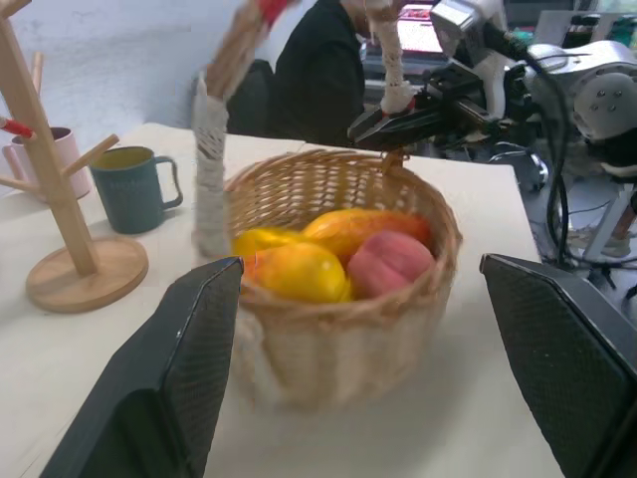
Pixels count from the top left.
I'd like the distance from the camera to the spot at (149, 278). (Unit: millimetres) 451
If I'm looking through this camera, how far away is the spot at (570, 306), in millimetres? 69
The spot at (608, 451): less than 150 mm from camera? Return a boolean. true
